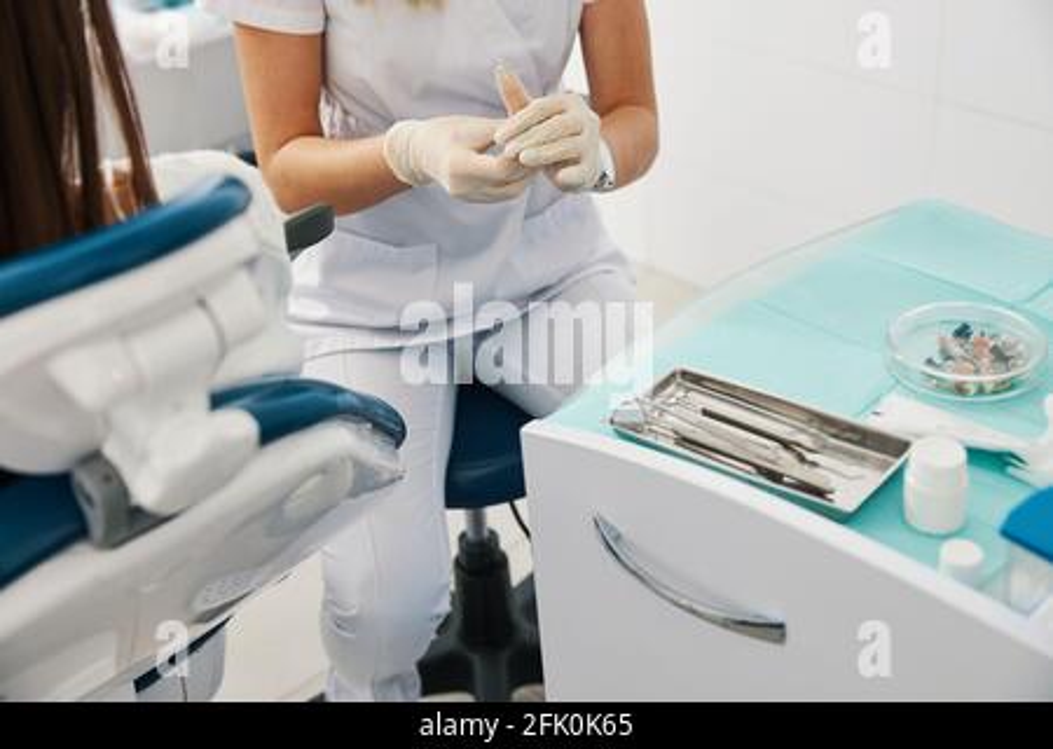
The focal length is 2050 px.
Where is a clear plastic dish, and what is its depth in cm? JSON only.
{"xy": [967, 352], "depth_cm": 141.7}
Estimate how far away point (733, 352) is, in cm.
145.1
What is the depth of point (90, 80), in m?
1.171
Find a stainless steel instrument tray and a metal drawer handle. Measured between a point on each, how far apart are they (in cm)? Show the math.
Stainless steel instrument tray: at (764, 441), depth ~ 135.2 cm
Metal drawer handle: at (682, 600), depth ~ 135.5 cm
Gap in the image plane ~ 11.9 cm
Depth gap = 135.5 - 135.2 = 0.3 cm
Distance = sqrt(gap in the image plane**2 + depth gap**2) = sqrt(11.9**2 + 0.3**2) = 11.9 cm
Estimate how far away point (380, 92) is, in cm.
172.1
